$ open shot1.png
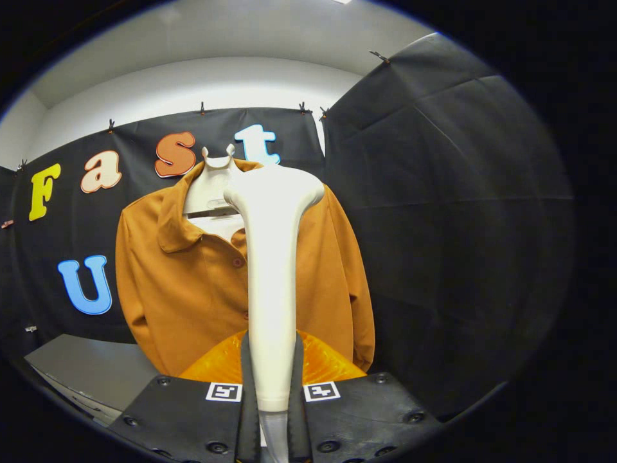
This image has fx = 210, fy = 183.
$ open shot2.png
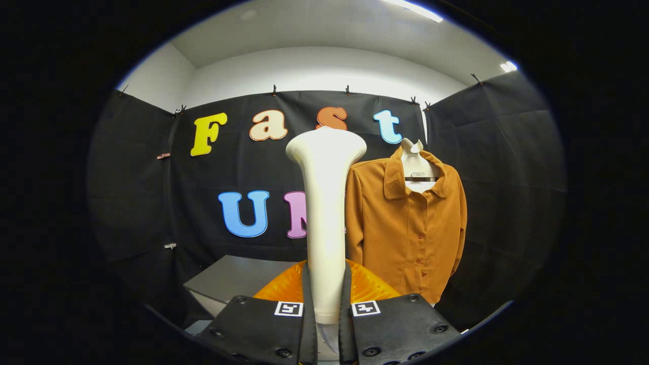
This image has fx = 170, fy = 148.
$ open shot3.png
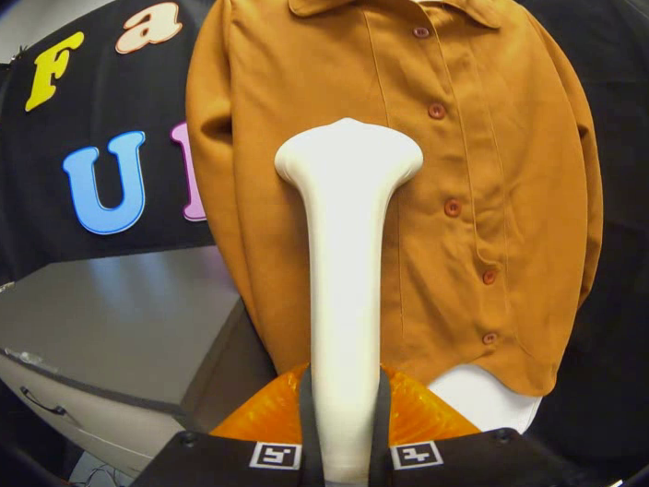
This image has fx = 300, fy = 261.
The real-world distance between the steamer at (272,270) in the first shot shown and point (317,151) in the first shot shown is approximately 1.143 metres.
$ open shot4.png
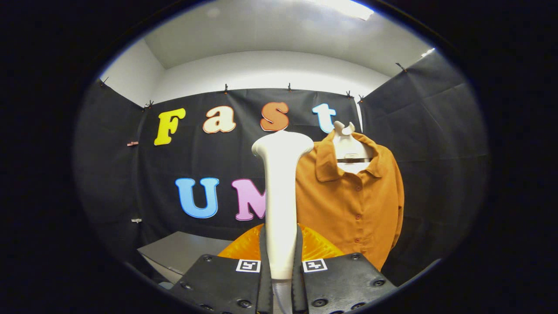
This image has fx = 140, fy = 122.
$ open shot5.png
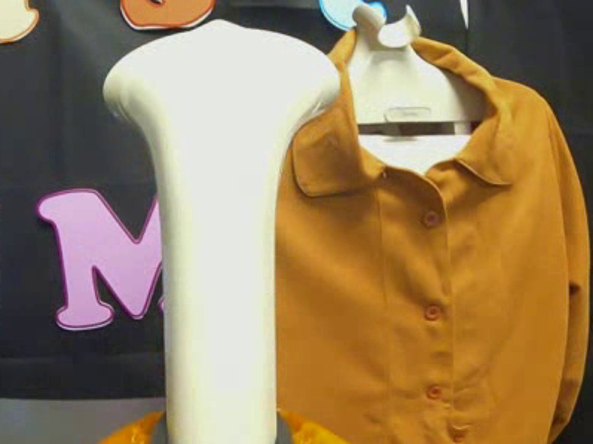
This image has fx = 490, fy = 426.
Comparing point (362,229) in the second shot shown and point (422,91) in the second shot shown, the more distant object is point (422,91) in the second shot shown.
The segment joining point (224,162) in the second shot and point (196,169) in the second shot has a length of 0.217 metres.
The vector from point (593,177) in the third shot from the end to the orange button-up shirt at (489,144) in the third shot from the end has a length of 0.166 metres.
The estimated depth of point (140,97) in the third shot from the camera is 0.654 metres.
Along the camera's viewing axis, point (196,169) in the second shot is 0.804 metres out.
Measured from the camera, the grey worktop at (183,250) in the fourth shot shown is 0.333 metres away.
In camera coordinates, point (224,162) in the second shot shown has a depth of 0.842 metres.
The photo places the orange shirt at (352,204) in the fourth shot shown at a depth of 0.335 metres.
